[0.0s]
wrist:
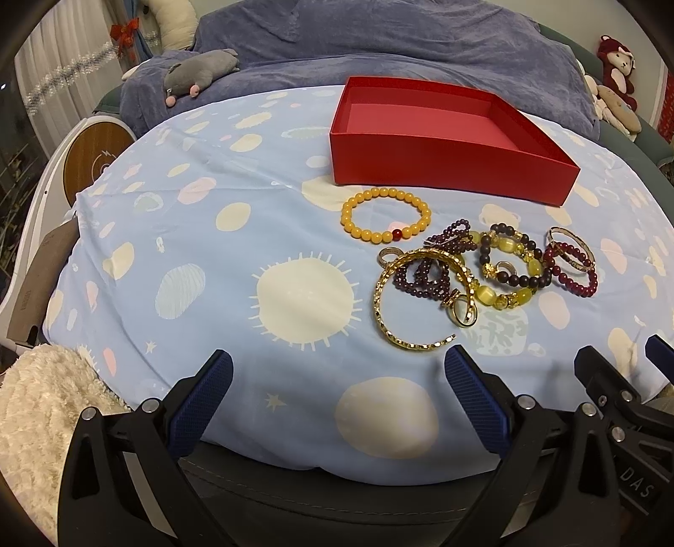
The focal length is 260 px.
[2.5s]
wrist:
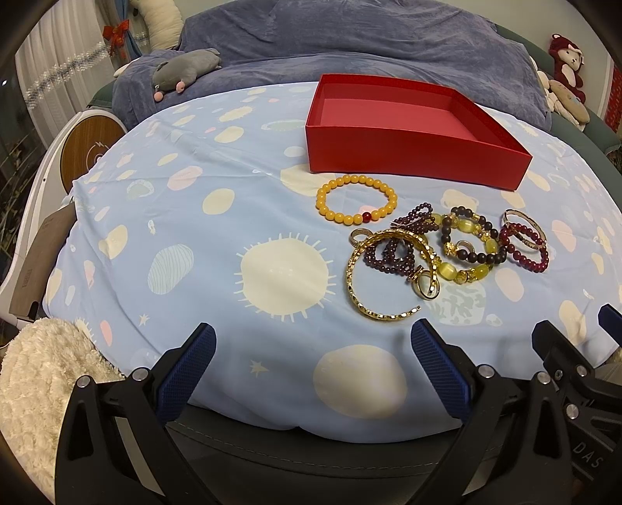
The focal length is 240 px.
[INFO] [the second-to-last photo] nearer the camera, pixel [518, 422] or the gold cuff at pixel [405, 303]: pixel [518, 422]
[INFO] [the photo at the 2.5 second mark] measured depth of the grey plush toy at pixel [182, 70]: 74.6 centimetres
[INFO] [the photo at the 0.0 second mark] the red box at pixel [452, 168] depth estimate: 18.6 centimetres
